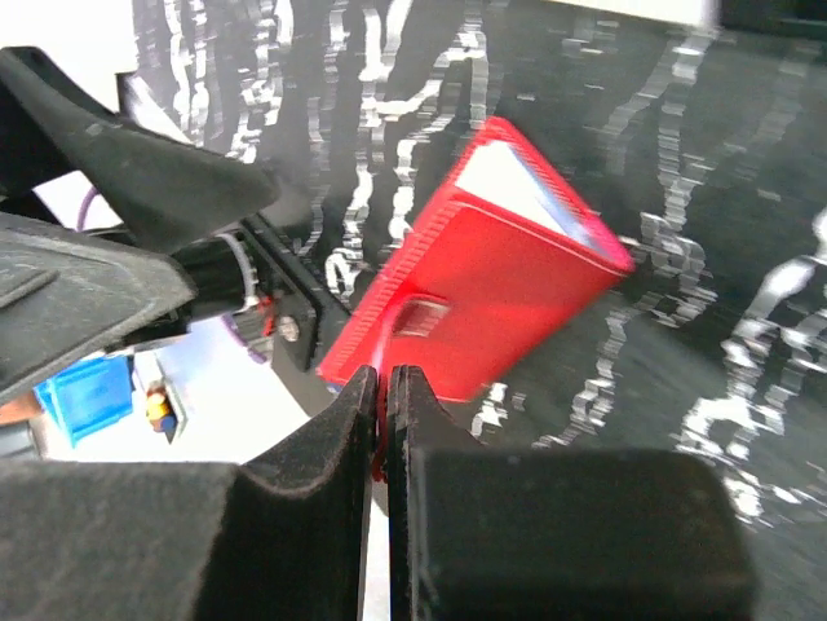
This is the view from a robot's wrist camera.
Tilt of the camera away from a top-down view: 51 degrees
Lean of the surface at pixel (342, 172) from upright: 90 degrees
